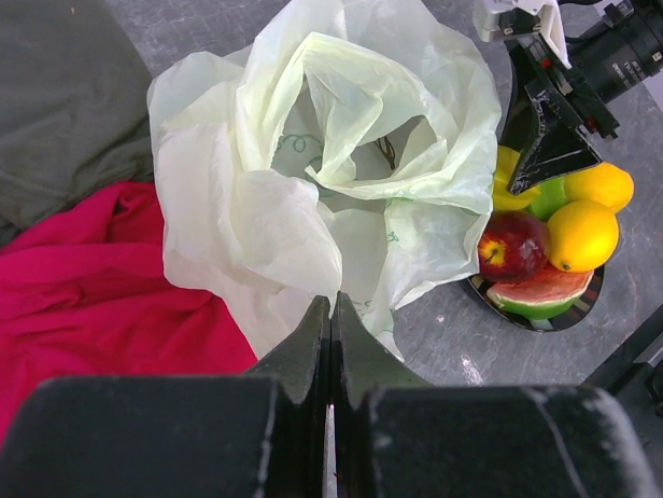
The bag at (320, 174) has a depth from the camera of 33 centimeters.
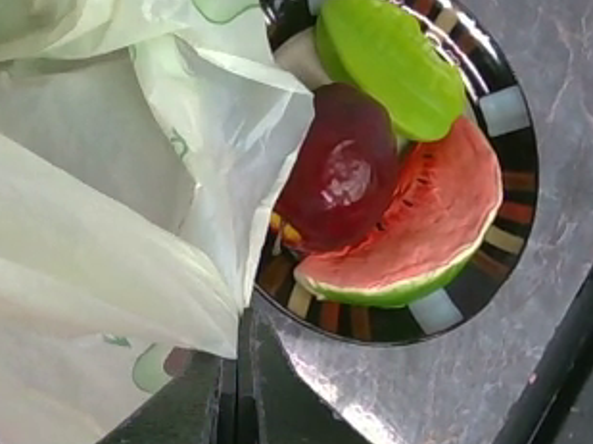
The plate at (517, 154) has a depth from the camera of 48 centimeters.
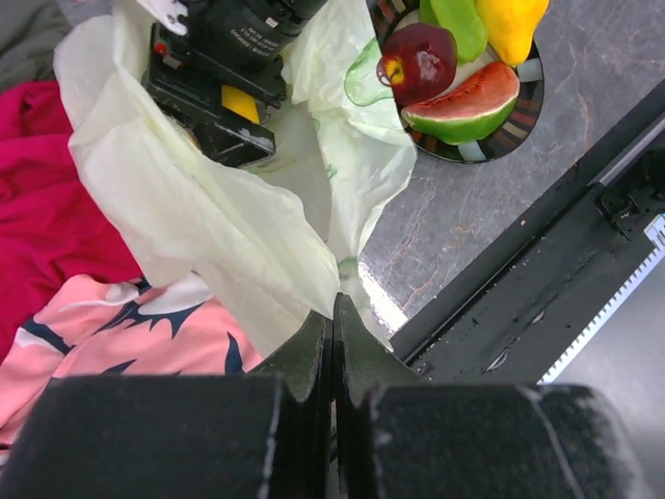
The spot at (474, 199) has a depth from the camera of 46 centimeters.
